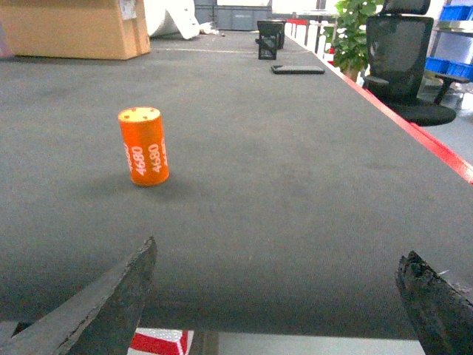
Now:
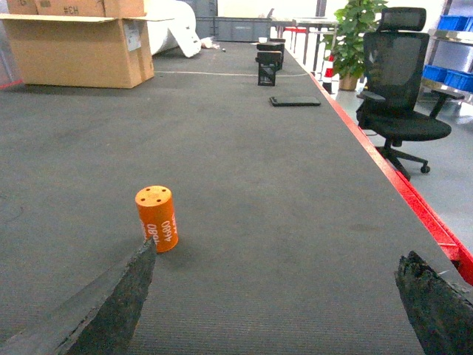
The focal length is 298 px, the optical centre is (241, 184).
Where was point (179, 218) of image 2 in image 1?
[171, 156]
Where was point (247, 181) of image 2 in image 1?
[247, 129]
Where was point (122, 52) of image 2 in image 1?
[115, 21]
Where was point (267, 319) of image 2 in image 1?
[272, 246]
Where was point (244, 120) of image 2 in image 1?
[244, 83]
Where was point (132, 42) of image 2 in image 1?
[127, 10]
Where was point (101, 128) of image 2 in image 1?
[91, 88]
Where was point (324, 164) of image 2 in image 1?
[332, 117]
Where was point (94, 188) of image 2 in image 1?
[77, 133]
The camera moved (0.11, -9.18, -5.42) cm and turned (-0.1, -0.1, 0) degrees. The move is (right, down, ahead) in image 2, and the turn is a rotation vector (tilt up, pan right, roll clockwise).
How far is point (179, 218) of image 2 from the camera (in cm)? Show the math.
Same point in image 1: (171, 156)
Lens distortion: small
Without the rotation = (171, 156) rotated by (0.1, 0.1, 0) degrees = (172, 155)
Disparity in y = 155 - 218 = -63 px
Pixels from centre = 155 - 184 = -29 px
Depth = (focal length · move down - pixels from centre · move ahead) / disparity = (298 · (-9.18) - (-29) · (-5.42)) / (-63) = (-2735.64 - 157.18) / (-63) = -2892.82 / (-63) = 45.9 cm
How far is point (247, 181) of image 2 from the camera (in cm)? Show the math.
Same point in image 1: (247, 129)
Lens distortion: small
Without the rotation = (247, 129) rotated by (0.1, 0.1, 0) degrees = (248, 128)
Disparity in y = 128 - 181 = -53 px
Pixels from centre = 128 - 184 = -56 px
Depth = (focal length · move down - pixels from centre · move ahead) / disparity = (298 · (-9.18) - (-56) · (-5.42)) / (-53) = (-2735.64 - 303.52) / (-53) = -3039.16 / (-53) = 57.3 cm
